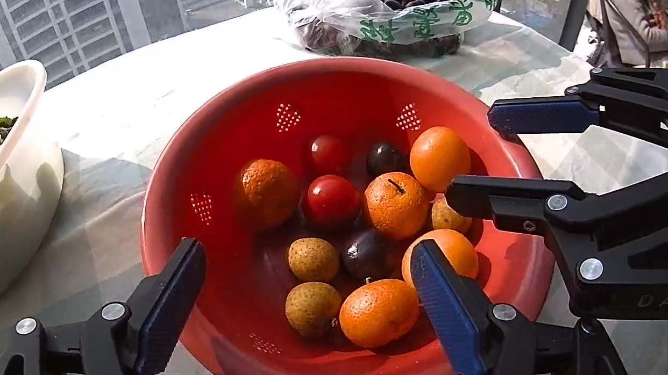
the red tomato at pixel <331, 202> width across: 1.2 inches
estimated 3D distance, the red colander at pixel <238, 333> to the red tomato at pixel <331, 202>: 3.3 inches
